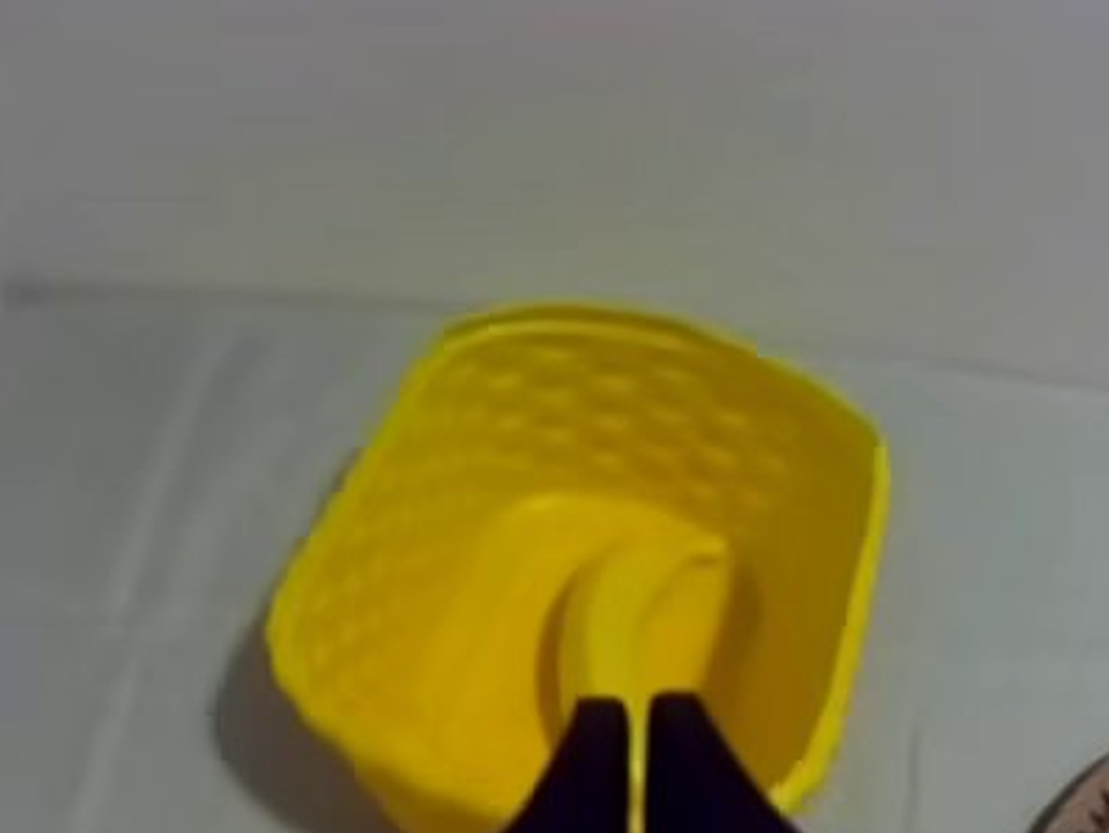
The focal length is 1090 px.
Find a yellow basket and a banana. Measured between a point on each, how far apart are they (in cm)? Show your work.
Yellow basket: at (414, 532), depth ≈ 44.6 cm
Banana: at (649, 602), depth ≈ 48.6 cm
Gap in the image plane ≈ 10.3 cm
Depth gap = 48.6 − 44.6 = 4.0 cm
Total distance = √(gap in the image plane² + depth gap²) = √(10.3² + 4.0²) = 11.0 cm
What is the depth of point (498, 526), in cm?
50.3
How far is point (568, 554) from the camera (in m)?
0.507
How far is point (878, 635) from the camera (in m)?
0.507
